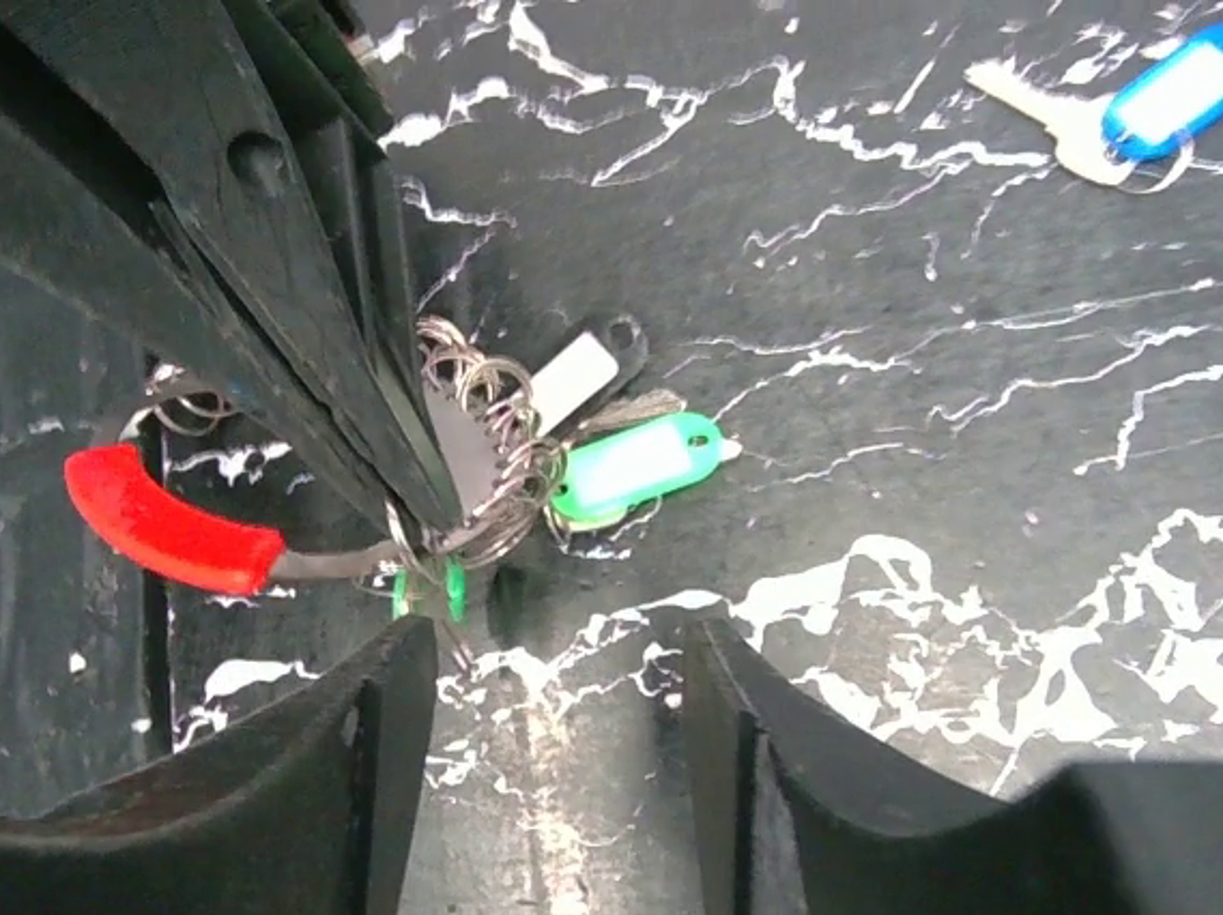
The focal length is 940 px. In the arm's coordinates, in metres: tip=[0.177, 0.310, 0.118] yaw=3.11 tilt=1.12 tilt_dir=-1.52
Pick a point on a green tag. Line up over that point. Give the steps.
Green tag: pixel (643, 462)
Going straight down, the gripper lands at: (639, 679)
Error right in the picture ≈ 0.004 m
Error up in the picture ≈ 0.055 m
Picture right, in the arm's axes = (cos(yaw), sin(yaw)) = (cos(3.11), sin(3.11)) = (-1.000, 0.032)
Picture up, in the arm's axes = (-sin(yaw), cos(yaw)) = (-0.032, -1.000)
Move = error right × picture right + error up × picture up = 0.004 × (-1.000, 0.032) + 0.055 × (-0.032, -1.000) = (-0.006, -0.055) m
Target = tip + move = (0.177, 0.310) + (-0.006, -0.055) = (0.171, 0.255) m
Distance to move = √((-0.006)² + (-0.055)²) = 0.055 m
Lined up to begin with (within 0.02 m)? 0.055 ≥ 0.02, so no
